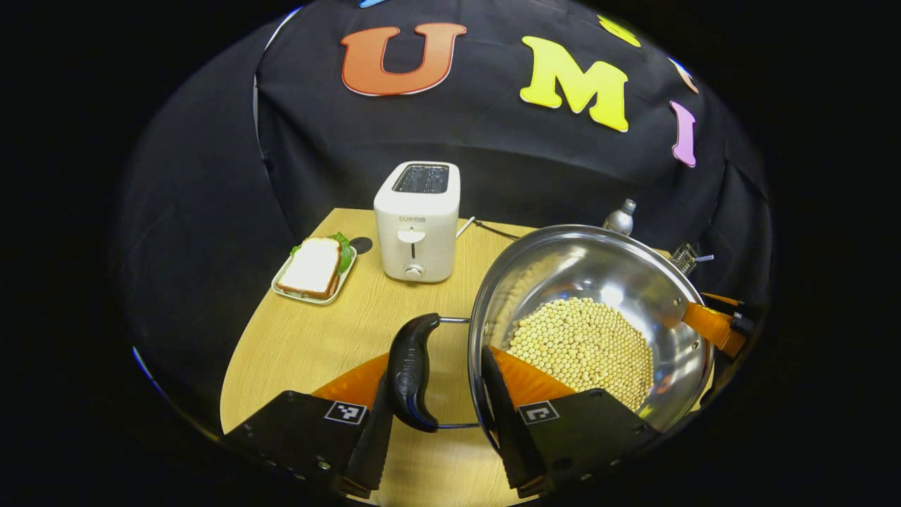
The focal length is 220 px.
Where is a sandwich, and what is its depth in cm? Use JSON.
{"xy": [313, 267], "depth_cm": 32.2}
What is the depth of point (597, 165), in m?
0.494
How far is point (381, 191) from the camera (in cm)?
30.0
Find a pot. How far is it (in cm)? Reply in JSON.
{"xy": [598, 310], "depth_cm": 21.3}
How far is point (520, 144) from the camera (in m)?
0.485
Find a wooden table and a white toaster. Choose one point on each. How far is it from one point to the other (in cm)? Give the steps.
Wooden table: pixel (317, 345), depth: about 25.8 cm
White toaster: pixel (417, 222), depth: about 28.2 cm
Gap across the image: about 24.2 cm
Depth gap = 28.2 - 25.8 = 2.4 cm
Total distance = sqrt(gap across the image^2 + depth gap^2) = sqrt(24.2^2 + 2.4^2) = 24.3 cm
